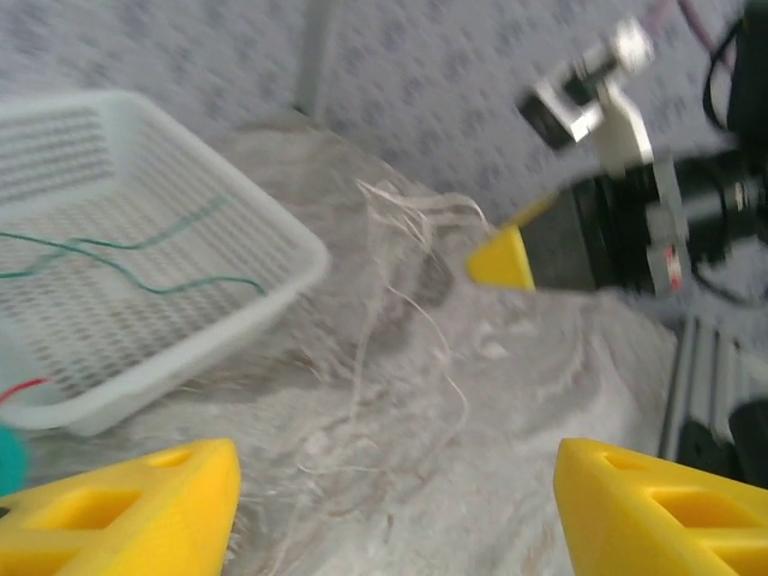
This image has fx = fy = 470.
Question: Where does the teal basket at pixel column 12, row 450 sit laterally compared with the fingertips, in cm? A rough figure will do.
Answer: left 20

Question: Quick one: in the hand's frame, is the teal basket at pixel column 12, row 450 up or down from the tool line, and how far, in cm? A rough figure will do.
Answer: down 11

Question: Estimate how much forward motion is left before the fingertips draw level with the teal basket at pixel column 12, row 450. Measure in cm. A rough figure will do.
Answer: 12

